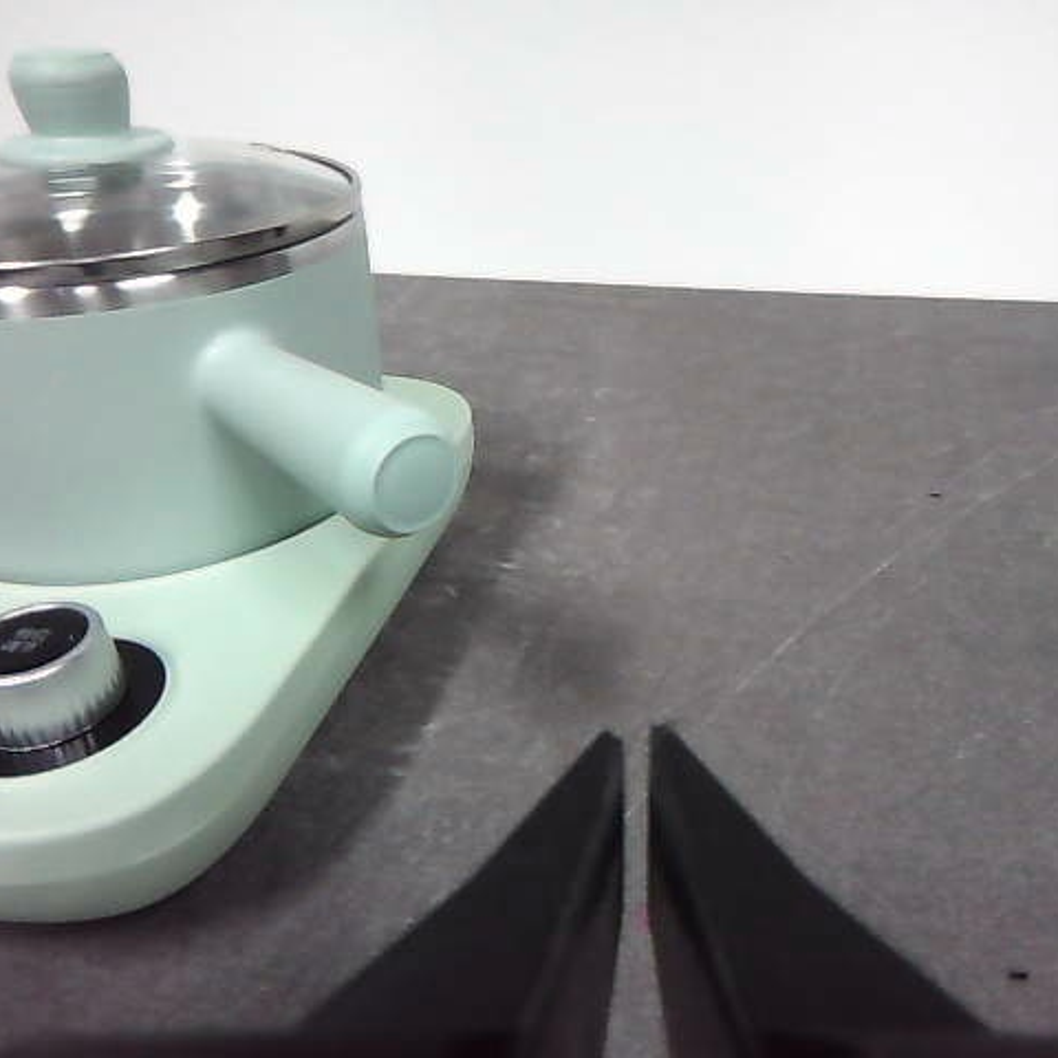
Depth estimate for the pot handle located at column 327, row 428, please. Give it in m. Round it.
Somewhere near 0.23 m.

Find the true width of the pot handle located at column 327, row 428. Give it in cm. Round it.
My estimate is 3 cm.

